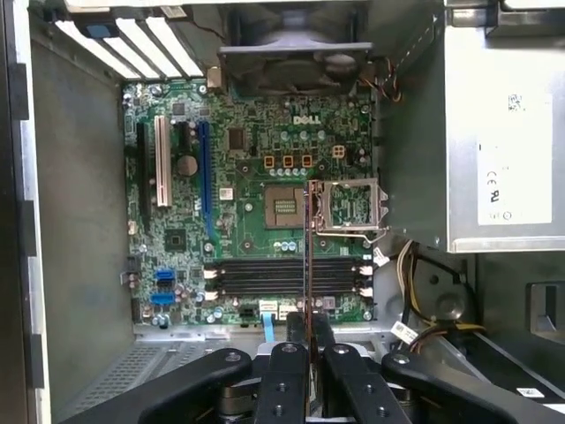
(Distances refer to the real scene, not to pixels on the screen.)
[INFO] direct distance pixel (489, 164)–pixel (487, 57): 6.0 cm.
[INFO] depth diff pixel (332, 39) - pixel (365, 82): -10.3 cm.
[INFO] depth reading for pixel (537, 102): 19.8 cm.
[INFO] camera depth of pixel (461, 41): 19.6 cm.
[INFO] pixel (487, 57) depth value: 19.6 cm.
